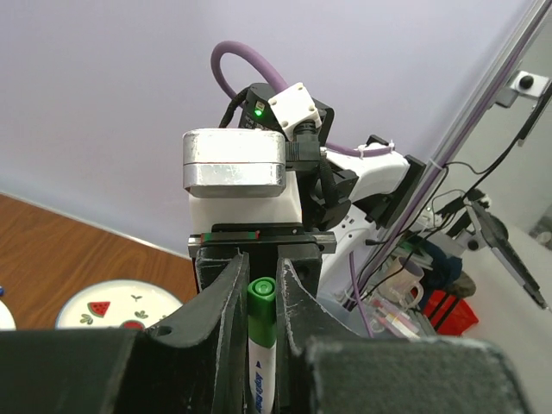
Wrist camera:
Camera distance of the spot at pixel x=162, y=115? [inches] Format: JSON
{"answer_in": 27.6}
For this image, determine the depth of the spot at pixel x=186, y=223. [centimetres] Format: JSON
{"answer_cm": 80.8}
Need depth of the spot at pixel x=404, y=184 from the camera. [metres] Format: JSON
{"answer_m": 0.488}
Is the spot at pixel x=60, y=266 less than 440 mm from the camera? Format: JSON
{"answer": false}
